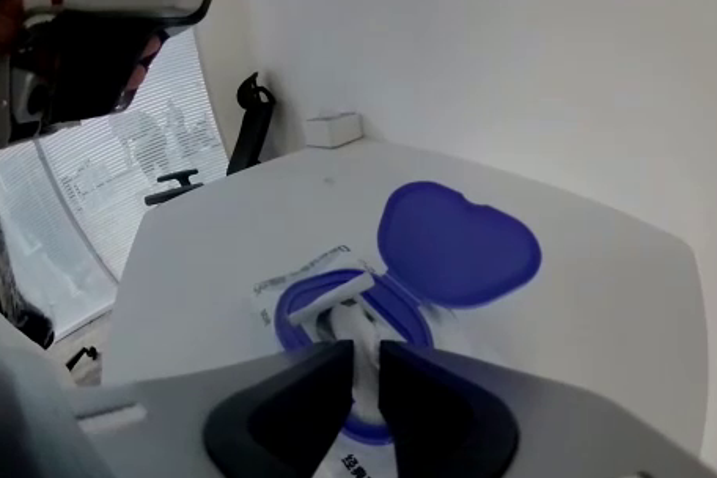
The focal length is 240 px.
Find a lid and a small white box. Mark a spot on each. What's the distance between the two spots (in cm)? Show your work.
Lid: at (459, 253), depth ≈ 13.2 cm
Small white box: at (337, 131), depth ≈ 56.1 cm
Offset across the image ≈ 28.4 cm
Depth offset = 56.1 − 13.2 = 42.9 cm
Straight-line distance = √(offset across the image² + depth offset²) = √(28.4² + 42.9²) = 51.4 cm
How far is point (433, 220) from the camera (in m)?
0.148
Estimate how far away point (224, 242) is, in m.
0.273
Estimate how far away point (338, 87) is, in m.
0.619
